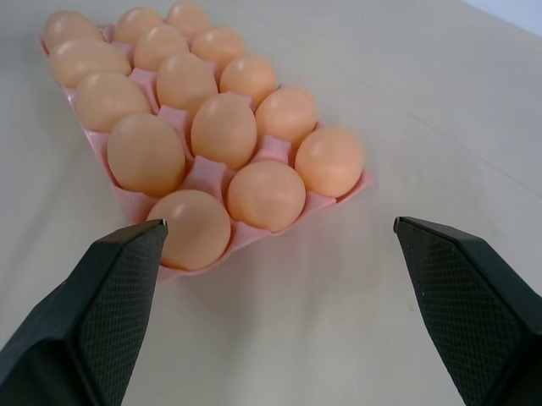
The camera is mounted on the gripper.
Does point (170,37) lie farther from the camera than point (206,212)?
yes
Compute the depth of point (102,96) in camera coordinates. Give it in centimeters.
18.4 centimeters
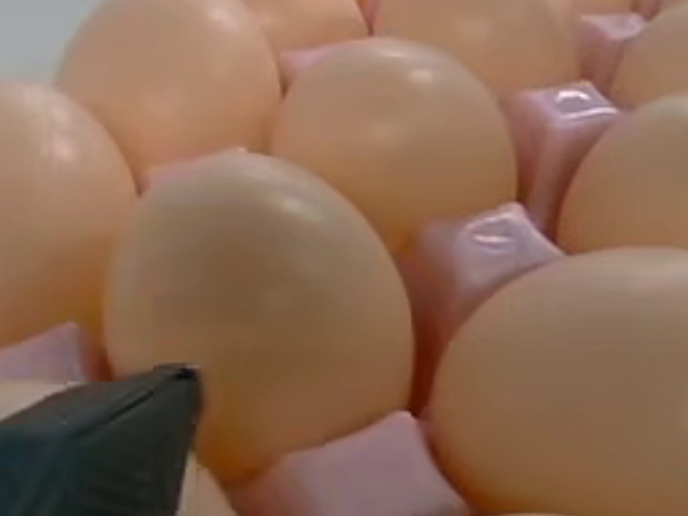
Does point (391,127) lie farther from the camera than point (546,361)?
yes
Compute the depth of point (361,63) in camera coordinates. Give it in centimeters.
15.6 centimeters
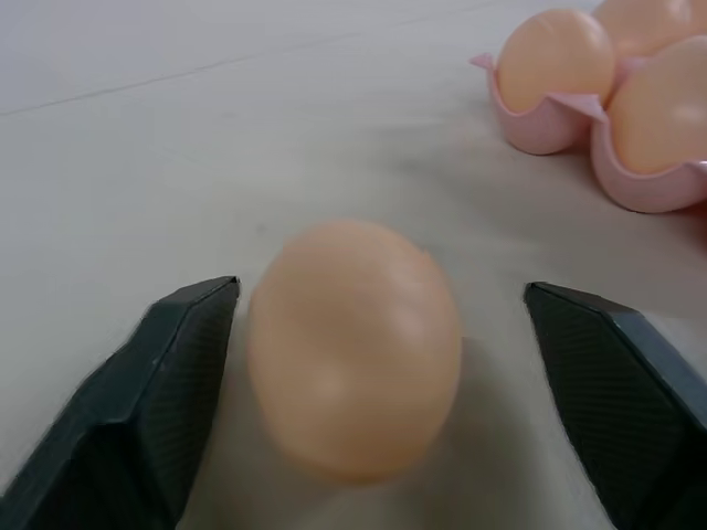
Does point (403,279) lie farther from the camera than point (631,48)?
no
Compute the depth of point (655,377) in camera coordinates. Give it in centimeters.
6.1 centimeters
